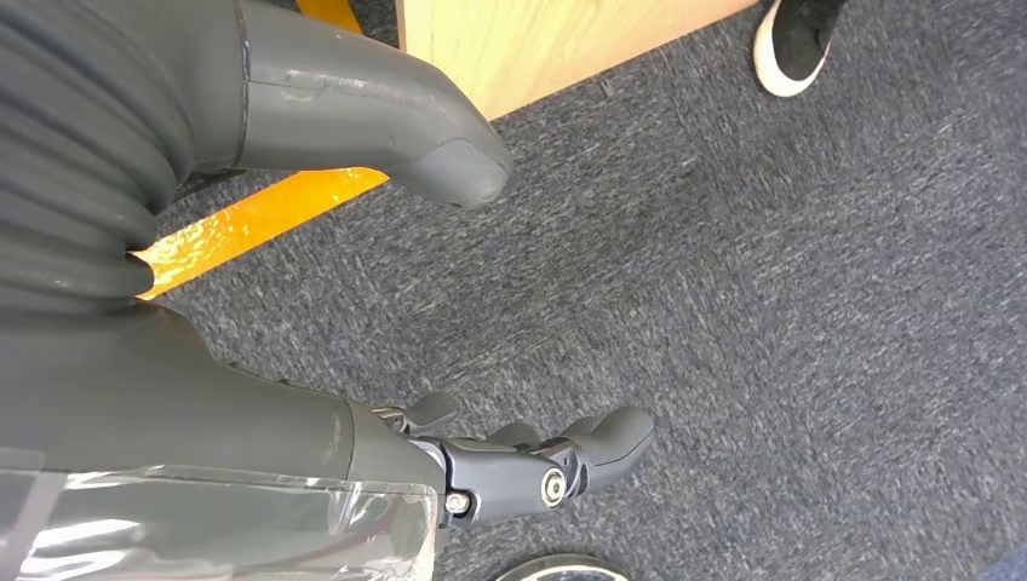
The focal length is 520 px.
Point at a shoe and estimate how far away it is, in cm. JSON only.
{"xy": [797, 27], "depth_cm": 76.4}
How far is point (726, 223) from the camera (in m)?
0.808
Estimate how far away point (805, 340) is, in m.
0.840
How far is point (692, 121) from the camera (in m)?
0.791
